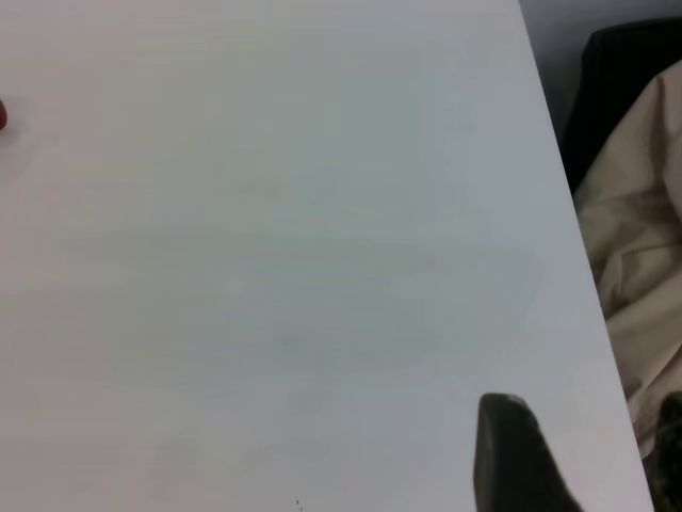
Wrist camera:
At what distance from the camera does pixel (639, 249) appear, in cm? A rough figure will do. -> Roughly 70 cm.
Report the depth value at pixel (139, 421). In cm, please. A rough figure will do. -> Roughly 43 cm.
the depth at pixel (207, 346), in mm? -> Roughly 458 mm.
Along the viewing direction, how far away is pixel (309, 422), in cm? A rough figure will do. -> Roughly 44 cm.
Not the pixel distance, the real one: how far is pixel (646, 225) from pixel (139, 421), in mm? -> Roughly 555 mm.
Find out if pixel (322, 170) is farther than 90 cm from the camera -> No.
